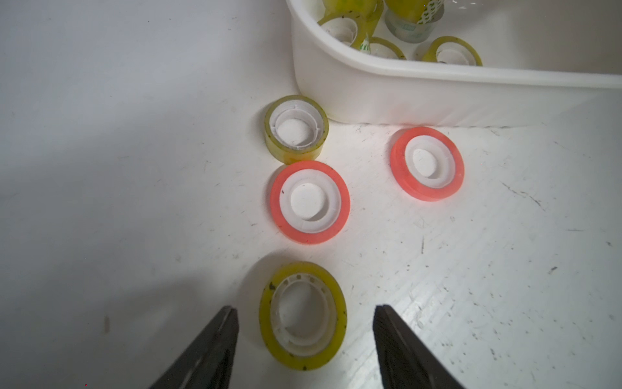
> To place the yellow tape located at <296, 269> at the shallow white plastic storage box located at <545, 46>, which direction across the image would it travel, left or right?
right
> Taking the shallow white plastic storage box located at <545, 46> as the fixed target, in which direction, right or left, must the yellow roll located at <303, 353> travel within the frame?
right
> Destination is the yellow tape. Moving the shallow white plastic storage box located at <545, 46> there: closer to the camera or farther from the camera?
closer
> Up or down in the image: which way must the shallow white plastic storage box located at <545, 46> move to reach the yellow tape?
down
> camera-relative depth of the shallow white plastic storage box located at <545, 46> versus the yellow roll: farther or closer?
farther
> Tell me if the yellow tape is up or down from the yellow roll in this photo.
up
